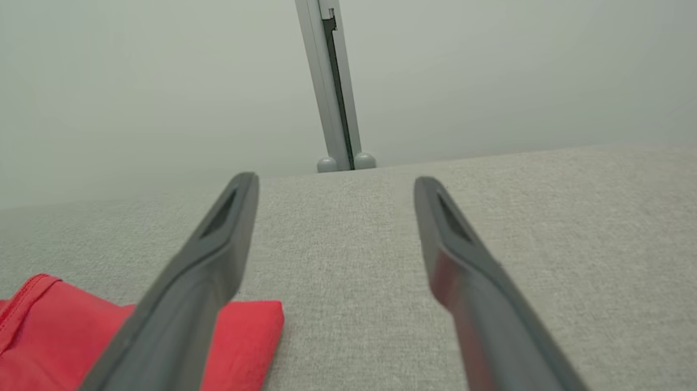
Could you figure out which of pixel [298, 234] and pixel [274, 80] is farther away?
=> Pixel [274, 80]
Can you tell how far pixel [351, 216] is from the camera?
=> Approx. 35.6 cm
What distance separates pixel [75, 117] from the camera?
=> Approx. 74.6 cm
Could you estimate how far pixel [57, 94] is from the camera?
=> Approx. 72.4 cm
